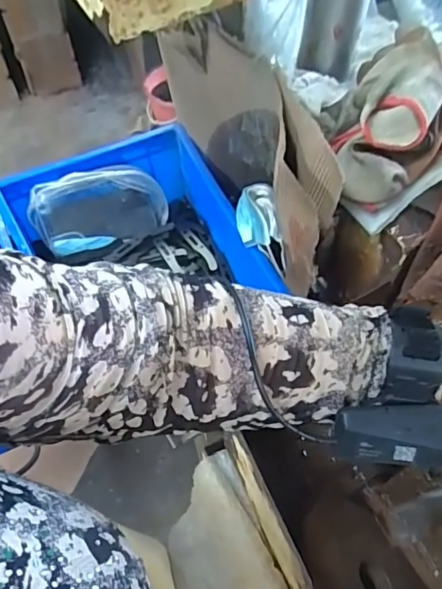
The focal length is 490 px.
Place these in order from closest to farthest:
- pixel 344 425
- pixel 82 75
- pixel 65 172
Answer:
pixel 344 425
pixel 65 172
pixel 82 75

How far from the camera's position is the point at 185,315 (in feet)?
0.870

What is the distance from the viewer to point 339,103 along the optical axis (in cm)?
59.2

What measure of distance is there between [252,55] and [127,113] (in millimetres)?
1707

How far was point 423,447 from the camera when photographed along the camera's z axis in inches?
10.12

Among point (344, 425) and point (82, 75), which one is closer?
point (344, 425)

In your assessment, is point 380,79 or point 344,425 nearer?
point 344,425

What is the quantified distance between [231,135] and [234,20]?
0.116 m

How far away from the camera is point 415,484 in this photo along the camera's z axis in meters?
0.510

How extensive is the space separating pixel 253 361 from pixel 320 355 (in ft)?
0.127

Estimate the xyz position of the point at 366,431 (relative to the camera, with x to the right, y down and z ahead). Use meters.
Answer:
(0.081, 0.078, 0.263)

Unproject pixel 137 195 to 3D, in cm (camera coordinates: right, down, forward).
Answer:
(-12.9, -13.2, 83.7)

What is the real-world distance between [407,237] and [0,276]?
450mm

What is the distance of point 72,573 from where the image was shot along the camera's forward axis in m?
0.172

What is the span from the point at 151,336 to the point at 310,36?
544 mm

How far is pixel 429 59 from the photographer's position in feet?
1.903

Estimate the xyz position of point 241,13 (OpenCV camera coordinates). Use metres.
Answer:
(0.024, -0.302, 0.689)

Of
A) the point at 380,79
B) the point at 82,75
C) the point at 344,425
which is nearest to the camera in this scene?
the point at 344,425

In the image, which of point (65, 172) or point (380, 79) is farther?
point (65, 172)

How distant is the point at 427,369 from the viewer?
0.281 metres

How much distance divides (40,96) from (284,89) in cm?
183.4

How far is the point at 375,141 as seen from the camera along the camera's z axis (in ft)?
1.850

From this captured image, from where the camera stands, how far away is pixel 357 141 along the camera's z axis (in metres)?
0.570
